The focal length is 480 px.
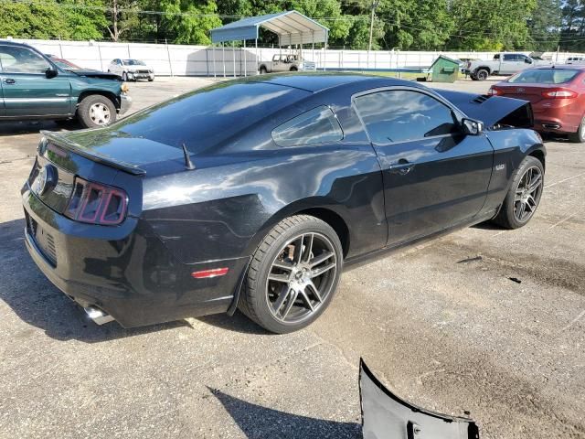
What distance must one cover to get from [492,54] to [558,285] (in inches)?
2393

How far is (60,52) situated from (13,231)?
34.9 meters

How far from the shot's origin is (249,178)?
2.63 m

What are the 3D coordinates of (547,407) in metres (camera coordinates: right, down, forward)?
(1.25, 0.92, 2.37)

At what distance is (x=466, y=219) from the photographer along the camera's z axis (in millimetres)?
4164

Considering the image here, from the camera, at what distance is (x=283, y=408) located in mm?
2338

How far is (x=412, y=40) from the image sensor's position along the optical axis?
223ft

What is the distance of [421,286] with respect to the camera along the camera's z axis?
3629 mm

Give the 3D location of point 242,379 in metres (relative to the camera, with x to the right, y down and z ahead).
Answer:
(-0.26, 0.84, 2.54)

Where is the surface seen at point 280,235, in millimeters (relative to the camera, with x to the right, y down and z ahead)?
(-70, 91, 2746)

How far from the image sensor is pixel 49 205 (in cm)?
271

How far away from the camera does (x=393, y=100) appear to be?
11.6 ft

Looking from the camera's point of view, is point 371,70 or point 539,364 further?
point 371,70

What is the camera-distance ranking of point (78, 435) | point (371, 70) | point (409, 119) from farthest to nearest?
point (371, 70), point (409, 119), point (78, 435)

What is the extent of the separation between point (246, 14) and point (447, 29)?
1352 inches

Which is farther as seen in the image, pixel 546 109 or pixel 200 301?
pixel 546 109

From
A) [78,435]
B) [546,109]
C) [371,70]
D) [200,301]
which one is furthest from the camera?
[371,70]

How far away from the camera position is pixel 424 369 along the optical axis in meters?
2.64

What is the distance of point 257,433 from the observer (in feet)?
7.14

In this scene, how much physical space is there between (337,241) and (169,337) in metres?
1.18

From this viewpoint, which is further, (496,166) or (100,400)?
(496,166)

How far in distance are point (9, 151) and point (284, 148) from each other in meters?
7.17

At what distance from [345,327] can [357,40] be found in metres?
61.6
